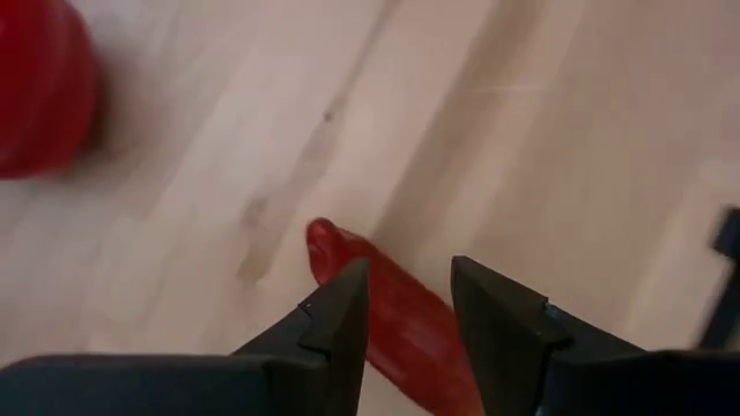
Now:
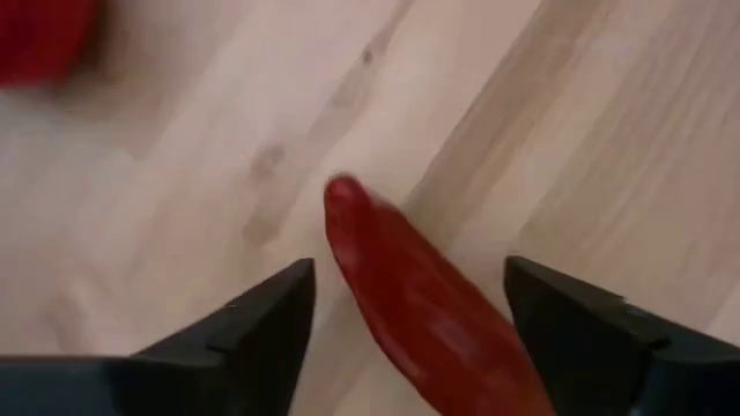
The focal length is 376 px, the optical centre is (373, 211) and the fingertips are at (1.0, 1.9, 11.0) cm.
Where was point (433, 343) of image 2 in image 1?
[405, 347]
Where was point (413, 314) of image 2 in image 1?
[387, 326]
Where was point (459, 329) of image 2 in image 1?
[426, 332]
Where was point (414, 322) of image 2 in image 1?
[389, 332]
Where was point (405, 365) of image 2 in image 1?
[386, 368]
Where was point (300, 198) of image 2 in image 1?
[283, 241]
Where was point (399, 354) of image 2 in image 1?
[381, 360]
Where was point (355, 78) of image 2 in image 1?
[320, 134]
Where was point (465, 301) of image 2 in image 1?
[429, 307]
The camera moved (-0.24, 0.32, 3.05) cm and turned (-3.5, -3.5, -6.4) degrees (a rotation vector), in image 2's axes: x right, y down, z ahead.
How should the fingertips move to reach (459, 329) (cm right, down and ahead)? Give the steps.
Same point in image 1: (426, 332)
Lens distortion: small
With the camera's turn undone = (426, 332) rotated by (3.5, 3.5, 6.4) degrees = (436, 314)
Shift in x = 436 - 459 = -23 px
Pixels from centre = 436 - 373 = 63 px
Depth = (focal length * move right - pixels from centre * move ahead) / shift = (376 * (-0.24) - 63 * 3.05) / (-23) = (-90.24 - 192.15) / (-23) = -282.39 / (-23) = 12.3 cm
Right of the camera = (x - centre x) * depth / focal length = (459 - 373) * 12.3 / 376 = 2.8 cm
Down from the camera = (y - centre y) * depth / focal length = (329 - 211) * 12.3 / 376 = 3.9 cm
From the fingertips = (right, down, depth) - fingertips = (2.8, 3.9, 12.3) - (1.0, 1.9, 11.0) = (1.8, 2.0, 1.3) cm
Would closing now pinch that exact spot? no
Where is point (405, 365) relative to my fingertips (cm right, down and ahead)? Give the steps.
Same point in image 1: (386, 368)
Lens distortion: small
With the camera's turn undone = (386, 368) rotated by (3.5, 3.5, 6.4) degrees = (392, 344)
Shift in y = 344 - 365 = -21 px
Pixels from centre = 344 - 211 = 133 px
Depth = (focal length * move down - pixels from centre * move ahead) / shift = (376 * 0.32 - 133 * 3.05) / (-21) = (120.32 - 405.65) / (-21) = -285.33 / (-21) = 13.6 cm
Right of the camera = (x - centre x) * depth / focal length = (405 - 373) * 13.6 / 376 = 1.2 cm
Down from the camera = (y - centre y) * depth / focal length = (365 - 211) * 13.6 / 376 = 5.6 cm
From the fingertips = (right, down, depth) - fingertips = (1.2, 5.6, 13.6) - (1.0, 1.9, 11.0) = (0.2, 3.7, 2.6) cm
Would closing now pinch that exact spot? no
